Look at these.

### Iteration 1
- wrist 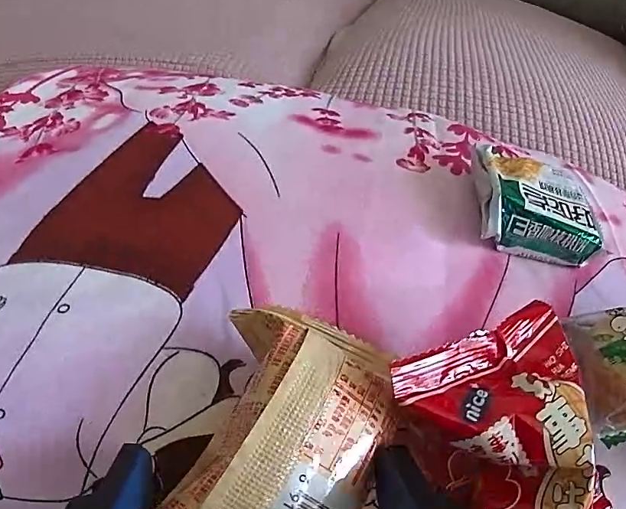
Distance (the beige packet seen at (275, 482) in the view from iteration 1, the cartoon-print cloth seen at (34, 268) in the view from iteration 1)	5.1 inches
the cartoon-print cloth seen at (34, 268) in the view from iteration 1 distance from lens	6.3 inches

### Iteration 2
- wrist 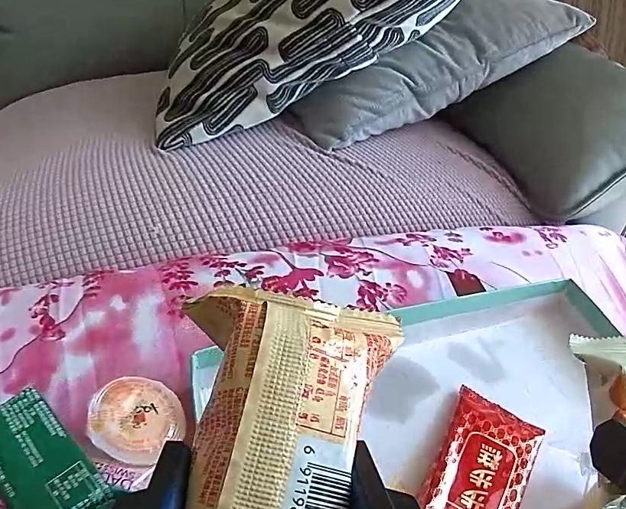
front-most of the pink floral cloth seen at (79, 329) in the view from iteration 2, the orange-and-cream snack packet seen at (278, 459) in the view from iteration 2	The orange-and-cream snack packet

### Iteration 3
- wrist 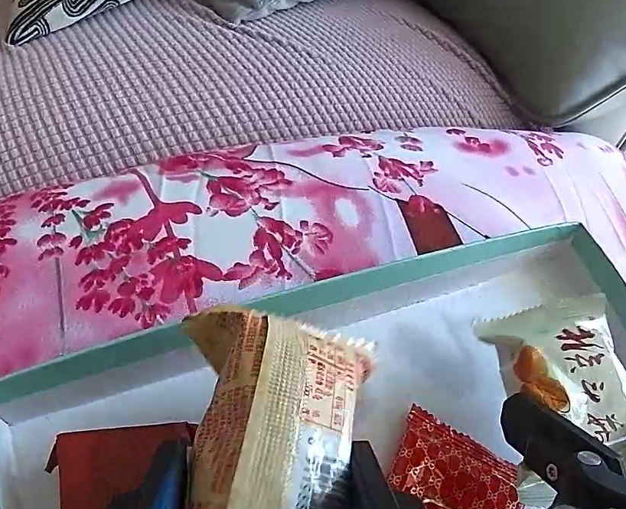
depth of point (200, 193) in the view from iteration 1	8.0 inches

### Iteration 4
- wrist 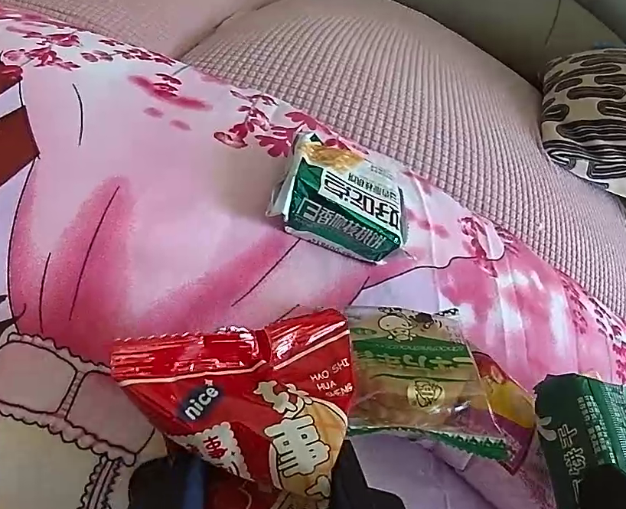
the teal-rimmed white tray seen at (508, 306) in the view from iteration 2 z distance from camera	12.6 inches
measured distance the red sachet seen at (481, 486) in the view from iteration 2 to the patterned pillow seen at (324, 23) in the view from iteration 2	16.1 inches
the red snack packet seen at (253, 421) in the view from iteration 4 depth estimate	4.0 inches
